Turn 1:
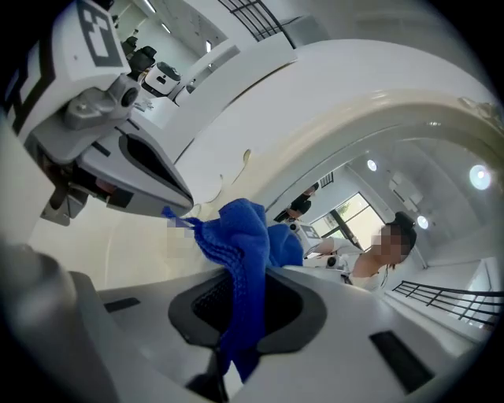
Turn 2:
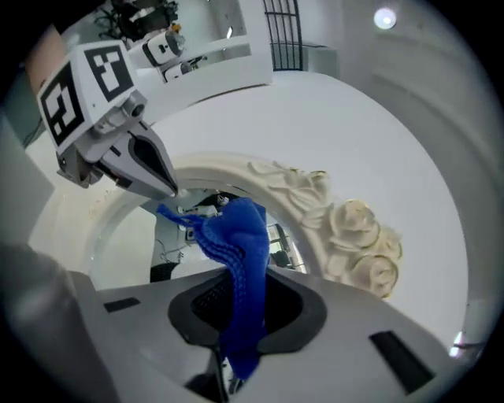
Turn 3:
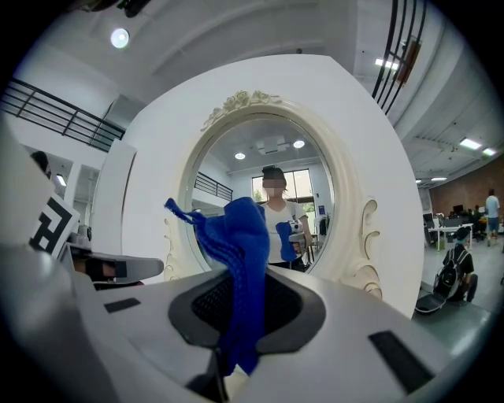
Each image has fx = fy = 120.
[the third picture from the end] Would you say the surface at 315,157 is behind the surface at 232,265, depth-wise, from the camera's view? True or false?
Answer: true
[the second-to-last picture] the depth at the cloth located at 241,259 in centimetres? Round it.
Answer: 8 cm
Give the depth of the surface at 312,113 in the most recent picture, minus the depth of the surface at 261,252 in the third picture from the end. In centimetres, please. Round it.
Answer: 16 cm
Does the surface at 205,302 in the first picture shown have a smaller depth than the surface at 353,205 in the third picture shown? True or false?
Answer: true
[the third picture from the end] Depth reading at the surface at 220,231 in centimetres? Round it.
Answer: 10 cm
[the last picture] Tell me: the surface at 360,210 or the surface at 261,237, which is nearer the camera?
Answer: the surface at 261,237
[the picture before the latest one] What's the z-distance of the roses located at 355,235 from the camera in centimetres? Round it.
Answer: 8 cm
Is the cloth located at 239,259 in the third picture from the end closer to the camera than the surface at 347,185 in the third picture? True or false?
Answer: true
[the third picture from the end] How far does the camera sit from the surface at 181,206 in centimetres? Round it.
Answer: 10 cm
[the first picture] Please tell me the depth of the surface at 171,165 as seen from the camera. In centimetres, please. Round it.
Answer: 11 cm
